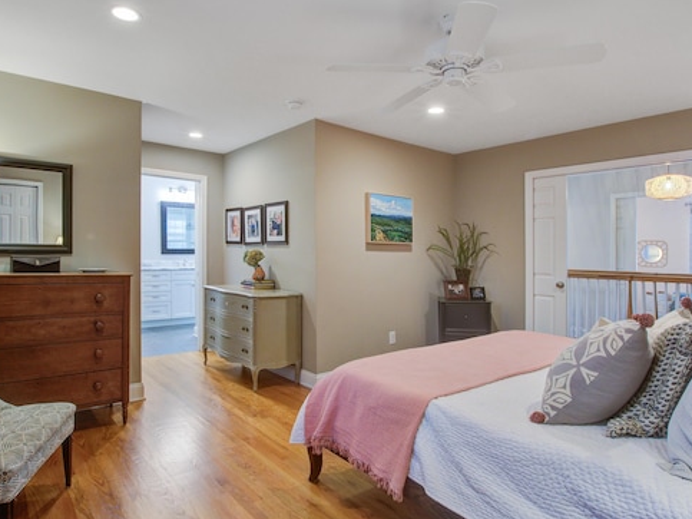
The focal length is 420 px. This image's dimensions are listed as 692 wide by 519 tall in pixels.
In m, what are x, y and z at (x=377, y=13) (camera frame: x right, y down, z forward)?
(0.15, -1.22, 2.10)

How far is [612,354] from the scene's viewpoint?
142 cm

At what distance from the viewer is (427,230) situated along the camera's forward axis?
4.82m

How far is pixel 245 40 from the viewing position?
7.71 ft

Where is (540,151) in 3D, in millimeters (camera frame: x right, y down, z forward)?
(2000, -1120, 4461)

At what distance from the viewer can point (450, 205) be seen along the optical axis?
202 inches

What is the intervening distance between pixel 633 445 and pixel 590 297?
15.9ft

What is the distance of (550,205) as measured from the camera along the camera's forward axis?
14.5 feet

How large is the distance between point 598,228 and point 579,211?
1.19 feet

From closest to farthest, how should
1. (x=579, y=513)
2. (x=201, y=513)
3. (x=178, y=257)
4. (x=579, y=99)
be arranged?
1. (x=579, y=513)
2. (x=201, y=513)
3. (x=579, y=99)
4. (x=178, y=257)

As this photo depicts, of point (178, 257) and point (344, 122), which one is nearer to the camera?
point (344, 122)

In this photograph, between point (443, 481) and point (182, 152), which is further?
point (182, 152)

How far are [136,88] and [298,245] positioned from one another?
1829 millimetres

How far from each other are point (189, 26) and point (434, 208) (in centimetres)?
336

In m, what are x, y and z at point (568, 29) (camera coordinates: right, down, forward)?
(1.17, -1.22, 2.29)

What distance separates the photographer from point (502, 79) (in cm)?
295

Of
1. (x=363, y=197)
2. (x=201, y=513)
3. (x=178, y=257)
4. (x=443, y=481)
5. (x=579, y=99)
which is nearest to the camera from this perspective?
(x=443, y=481)

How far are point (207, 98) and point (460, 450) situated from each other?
2953 mm

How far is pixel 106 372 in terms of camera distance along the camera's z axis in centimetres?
275

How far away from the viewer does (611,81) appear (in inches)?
118

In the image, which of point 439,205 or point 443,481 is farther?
point 439,205

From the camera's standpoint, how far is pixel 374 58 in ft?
8.44

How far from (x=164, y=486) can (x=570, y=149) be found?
4372 mm
